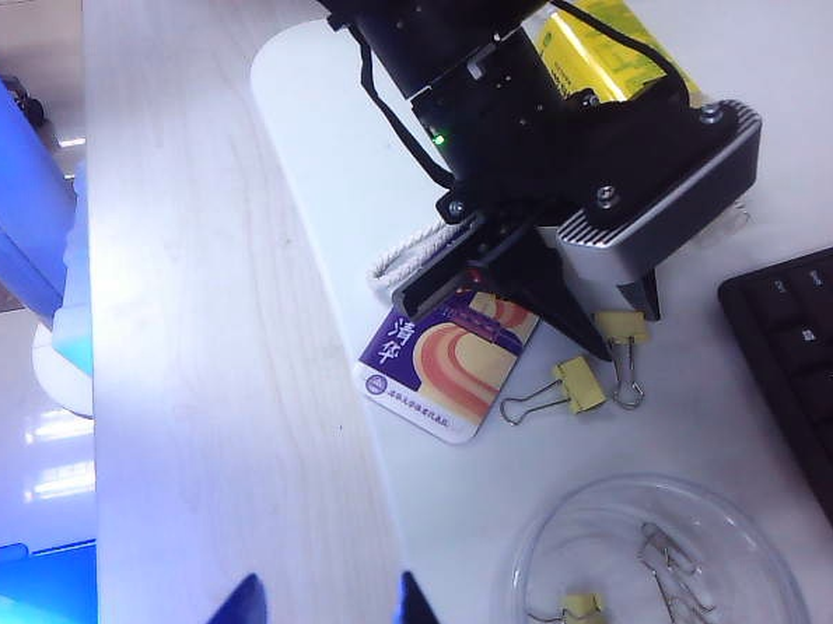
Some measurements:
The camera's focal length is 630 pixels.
<question>How far must the fingertips go to be at the keyboard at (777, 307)? Measure in inches. Number only.</question>
<answer>11.8</answer>
